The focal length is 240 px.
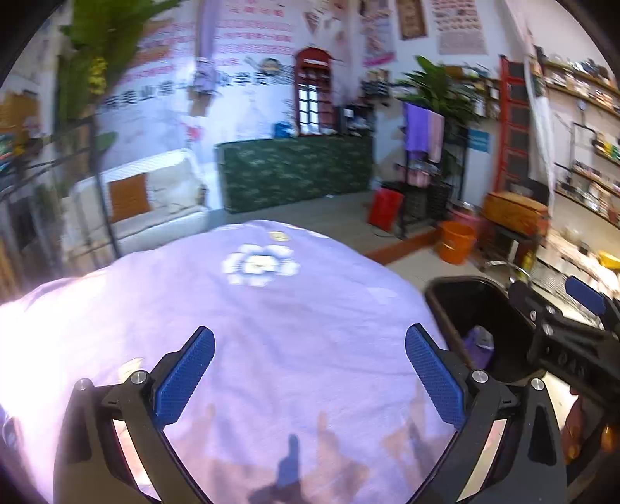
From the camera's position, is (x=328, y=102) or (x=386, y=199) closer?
(x=386, y=199)

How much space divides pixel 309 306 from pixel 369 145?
2.984 metres

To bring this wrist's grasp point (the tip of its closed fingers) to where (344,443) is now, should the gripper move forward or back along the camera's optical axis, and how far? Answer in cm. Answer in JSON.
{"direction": "forward", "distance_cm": 3.3}

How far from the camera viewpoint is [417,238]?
1748 millimetres

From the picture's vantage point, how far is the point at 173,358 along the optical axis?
0.245ft

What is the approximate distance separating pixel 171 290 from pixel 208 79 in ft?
7.622

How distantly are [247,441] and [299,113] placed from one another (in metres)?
3.114

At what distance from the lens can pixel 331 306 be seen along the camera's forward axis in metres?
0.336

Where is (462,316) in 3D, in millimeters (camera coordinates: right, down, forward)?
(361, 133, 478)

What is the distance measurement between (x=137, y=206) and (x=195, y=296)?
1667 mm

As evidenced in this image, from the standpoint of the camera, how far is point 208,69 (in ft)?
5.200

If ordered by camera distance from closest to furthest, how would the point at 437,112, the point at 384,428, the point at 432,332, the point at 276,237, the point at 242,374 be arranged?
1. the point at 384,428
2. the point at 242,374
3. the point at 432,332
4. the point at 276,237
5. the point at 437,112

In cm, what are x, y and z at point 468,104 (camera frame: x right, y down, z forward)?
(145.7, -145.5, 148.3)

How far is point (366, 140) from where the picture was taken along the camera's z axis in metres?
2.730

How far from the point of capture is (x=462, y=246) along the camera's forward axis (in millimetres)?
1531

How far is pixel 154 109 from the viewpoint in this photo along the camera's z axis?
175.5cm

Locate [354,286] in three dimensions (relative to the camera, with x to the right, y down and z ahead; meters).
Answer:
(0.067, 0.040, 0.368)

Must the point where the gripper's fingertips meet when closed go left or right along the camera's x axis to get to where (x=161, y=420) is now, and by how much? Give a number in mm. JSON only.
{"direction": "left", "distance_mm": 47}

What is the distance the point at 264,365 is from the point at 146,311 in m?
0.249

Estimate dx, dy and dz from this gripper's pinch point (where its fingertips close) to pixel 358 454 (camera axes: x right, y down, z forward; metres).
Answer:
(0.041, 0.132, 0.021)

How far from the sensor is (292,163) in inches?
94.46

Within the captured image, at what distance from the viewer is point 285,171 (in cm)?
240.1

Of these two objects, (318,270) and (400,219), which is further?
(400,219)

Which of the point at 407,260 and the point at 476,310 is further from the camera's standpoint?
the point at 407,260

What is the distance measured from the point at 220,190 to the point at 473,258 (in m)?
2.686

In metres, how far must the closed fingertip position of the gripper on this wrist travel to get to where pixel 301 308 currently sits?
0.213

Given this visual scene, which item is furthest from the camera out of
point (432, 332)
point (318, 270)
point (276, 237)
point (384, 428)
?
point (276, 237)
